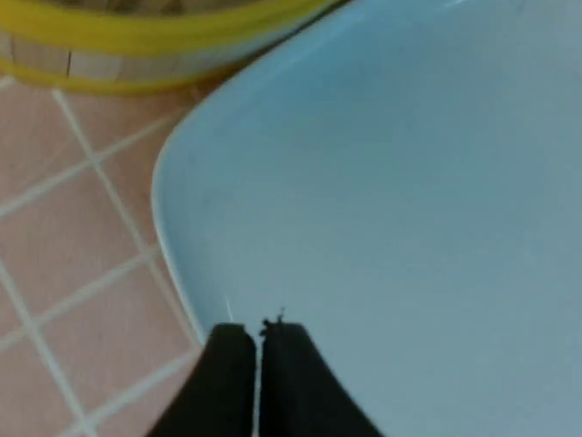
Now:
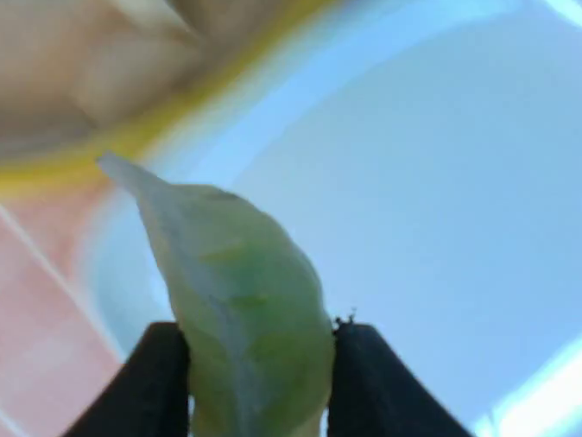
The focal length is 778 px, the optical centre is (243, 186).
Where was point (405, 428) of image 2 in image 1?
on the gripper
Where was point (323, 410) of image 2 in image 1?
on the gripper
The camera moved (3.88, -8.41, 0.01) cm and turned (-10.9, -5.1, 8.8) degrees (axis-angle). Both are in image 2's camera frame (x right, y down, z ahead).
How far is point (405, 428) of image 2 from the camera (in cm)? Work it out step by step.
Same point in image 1: it moves with the camera, so can't triangulate
Depth ≈ 8.4 cm
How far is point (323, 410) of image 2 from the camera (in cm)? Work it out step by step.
Same point in image 1: it moves with the camera, so can't triangulate
Depth ≈ 11.5 cm
